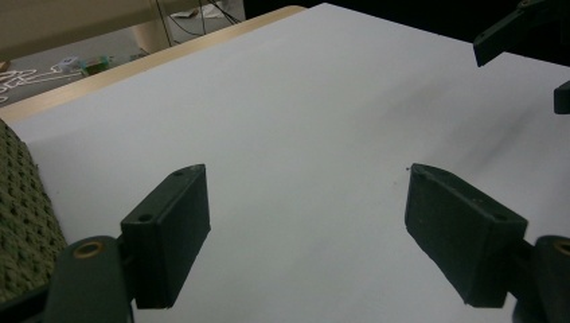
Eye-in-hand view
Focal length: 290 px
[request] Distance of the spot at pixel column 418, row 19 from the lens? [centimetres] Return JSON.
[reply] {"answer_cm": 89.5}
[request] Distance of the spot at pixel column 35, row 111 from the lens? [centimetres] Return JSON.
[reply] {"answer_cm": 38.8}
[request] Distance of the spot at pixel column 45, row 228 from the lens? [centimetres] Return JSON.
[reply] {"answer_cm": 20.5}
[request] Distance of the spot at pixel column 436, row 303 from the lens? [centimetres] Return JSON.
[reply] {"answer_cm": 19.0}
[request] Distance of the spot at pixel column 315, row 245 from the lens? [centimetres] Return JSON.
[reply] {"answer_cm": 22.1}
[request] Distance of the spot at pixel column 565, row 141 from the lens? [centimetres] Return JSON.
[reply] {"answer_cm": 28.8}
